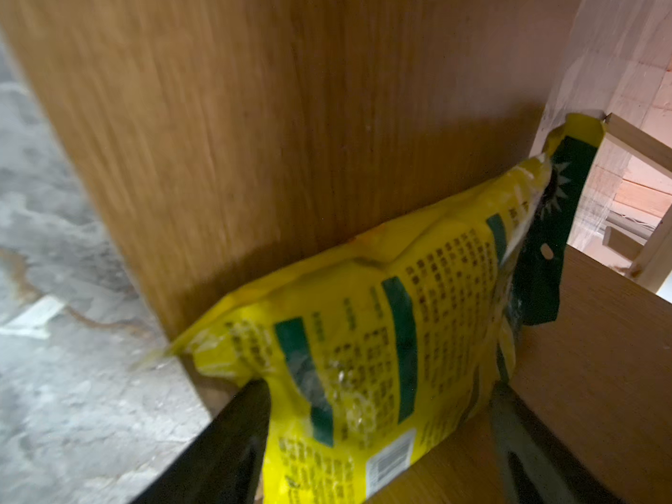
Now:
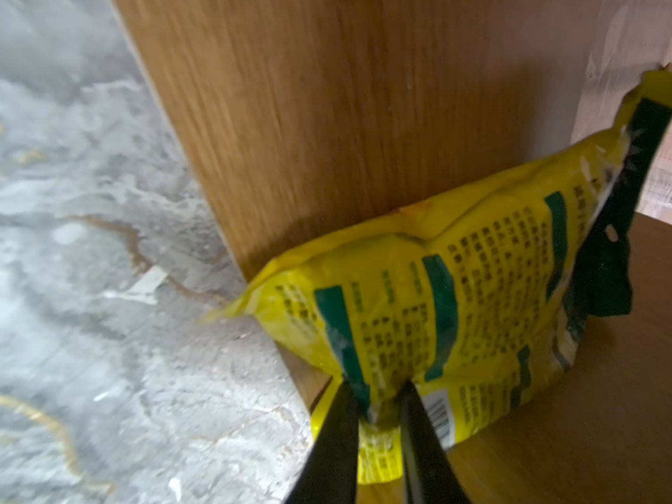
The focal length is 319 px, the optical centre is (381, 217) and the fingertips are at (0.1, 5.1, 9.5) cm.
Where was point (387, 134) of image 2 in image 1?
[339, 174]
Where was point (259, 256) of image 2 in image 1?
[180, 300]
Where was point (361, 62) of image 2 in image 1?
[316, 95]
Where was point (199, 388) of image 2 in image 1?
[100, 424]
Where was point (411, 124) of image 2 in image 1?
[367, 165]
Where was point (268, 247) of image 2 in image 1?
[192, 290]
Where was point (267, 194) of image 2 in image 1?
[193, 235]
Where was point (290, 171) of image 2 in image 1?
[224, 210]
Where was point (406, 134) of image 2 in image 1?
[360, 174]
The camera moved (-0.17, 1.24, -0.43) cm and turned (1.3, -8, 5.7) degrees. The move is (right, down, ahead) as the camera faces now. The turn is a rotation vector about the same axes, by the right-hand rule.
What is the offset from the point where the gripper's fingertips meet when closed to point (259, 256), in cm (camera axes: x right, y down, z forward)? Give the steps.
Same point in image 1: (180, 300)
Lens distortion: small
Without the rotation = (180, 300) rotated by (-1.3, 8, -5.7) degrees = (245, 318)
Shift in y = 318 - 256 = 62 px
Pixels from centre = 318 - 217 = 101 px
Depth = (focal length * move down - pixels from centre * move ahead) / shift = (319 * 1.24 - 101 * (-0.43)) / 62 = (395.56 - (-43.43)) / 62 = 438.99 / 62 = 7.1 cm
Right of the camera = (x - centre x) * depth / focal length = (259 - 381) * 7.1 / 319 = -2.7 cm
Down from the camera = (y - centre y) * depth / focal length = (256 - 217) * 7.1 / 319 = 0.9 cm
From the fingertips = (right, down, depth) - fingertips = (-2.7, 0.9, 7.1) - (0.1, 5.1, 9.5) = (-2.8, -4.2, -2.4) cm
Between the fingers? no
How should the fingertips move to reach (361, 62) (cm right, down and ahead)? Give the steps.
Same point in image 1: (316, 95)
Lens distortion: small
Without the rotation = (316, 95) rotated by (-1.3, 8, -5.7) degrees = (351, 110)
Shift in y = 110 - 62 = 48 px
Pixels from centre = 110 - 217 = -107 px
Depth = (focal length * move down - pixels from centre * move ahead) / shift = (319 * 1.24 - (-107) * (-0.43)) / 48 = (395.56 - 46.01) / 48 = 349.55 / 48 = 7.3 cm
Right of the camera ~ -0.5 cm
Down from the camera ~ -3.3 cm
From the fingertips = (right, down, depth) - fingertips = (-0.5, -3.3, 7.3) - (0.1, 5.1, 9.5) = (-0.6, -8.4, -2.2) cm
Between the fingers? no
